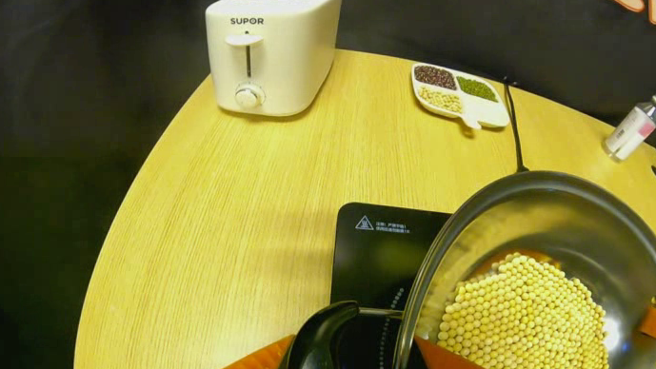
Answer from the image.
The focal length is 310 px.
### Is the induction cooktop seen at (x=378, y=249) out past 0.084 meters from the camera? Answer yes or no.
yes

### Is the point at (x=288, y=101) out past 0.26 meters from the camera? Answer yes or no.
yes

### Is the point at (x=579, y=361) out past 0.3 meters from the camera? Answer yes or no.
no

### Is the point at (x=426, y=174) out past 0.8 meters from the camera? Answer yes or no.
no

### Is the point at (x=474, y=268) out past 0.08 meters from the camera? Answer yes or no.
yes

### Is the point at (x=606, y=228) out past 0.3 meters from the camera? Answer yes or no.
no

